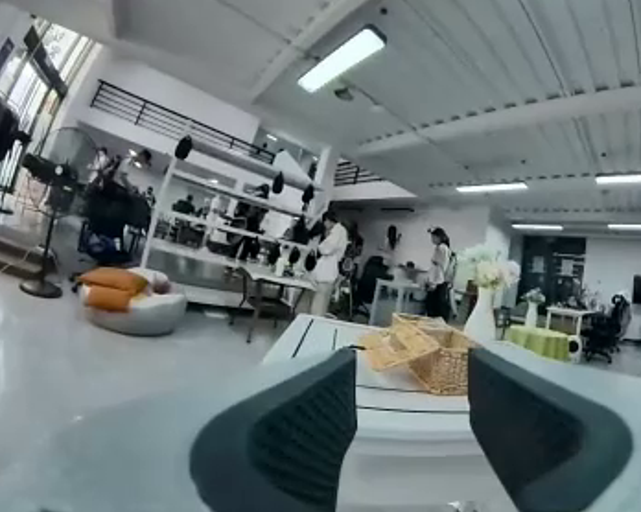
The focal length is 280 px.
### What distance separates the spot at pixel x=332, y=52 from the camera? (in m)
Around 1.940 metres

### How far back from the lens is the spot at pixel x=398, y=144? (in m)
Around 3.725 metres

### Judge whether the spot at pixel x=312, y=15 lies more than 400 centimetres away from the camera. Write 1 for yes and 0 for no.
0

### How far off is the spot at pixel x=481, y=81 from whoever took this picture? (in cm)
Around 204.5 centimetres

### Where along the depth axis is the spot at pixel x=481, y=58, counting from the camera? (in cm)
Around 175.7 centimetres

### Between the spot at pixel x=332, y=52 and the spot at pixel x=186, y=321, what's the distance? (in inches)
Around 114.7 inches

